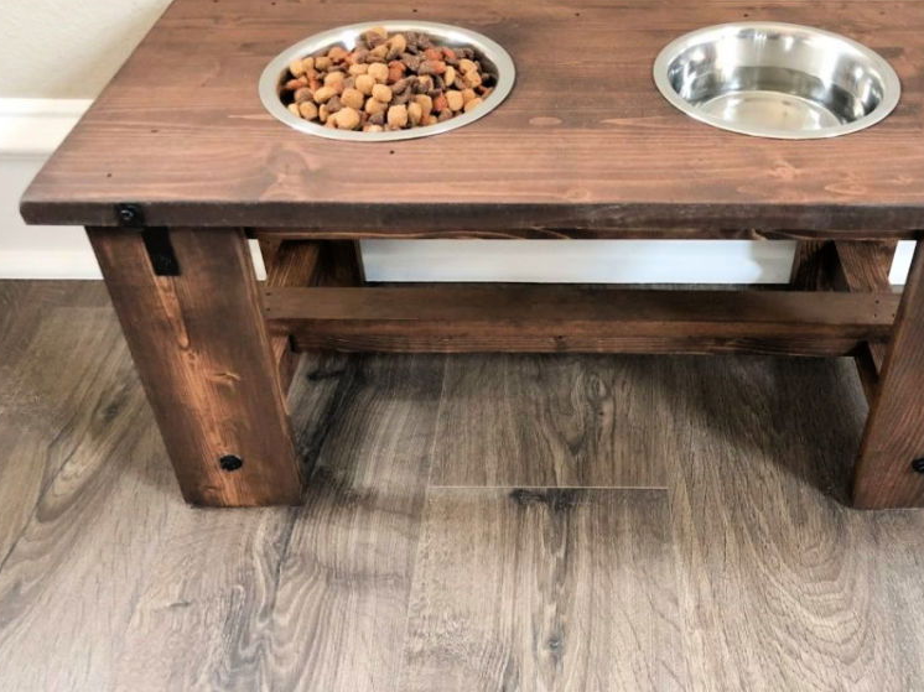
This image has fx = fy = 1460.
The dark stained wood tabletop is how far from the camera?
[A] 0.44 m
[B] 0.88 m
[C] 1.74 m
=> [B]
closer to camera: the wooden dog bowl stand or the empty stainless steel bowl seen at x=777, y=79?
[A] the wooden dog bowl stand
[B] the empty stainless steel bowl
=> [A]
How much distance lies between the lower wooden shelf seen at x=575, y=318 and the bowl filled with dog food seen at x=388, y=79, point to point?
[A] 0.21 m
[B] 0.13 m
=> [A]
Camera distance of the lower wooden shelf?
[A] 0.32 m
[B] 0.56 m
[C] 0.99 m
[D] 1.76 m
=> [C]
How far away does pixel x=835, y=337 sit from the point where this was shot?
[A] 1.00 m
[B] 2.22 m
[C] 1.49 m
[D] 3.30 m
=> [A]
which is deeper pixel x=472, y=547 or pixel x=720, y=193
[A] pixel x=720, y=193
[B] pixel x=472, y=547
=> [B]
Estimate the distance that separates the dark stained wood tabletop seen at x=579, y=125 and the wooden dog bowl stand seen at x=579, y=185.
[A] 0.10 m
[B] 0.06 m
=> [B]
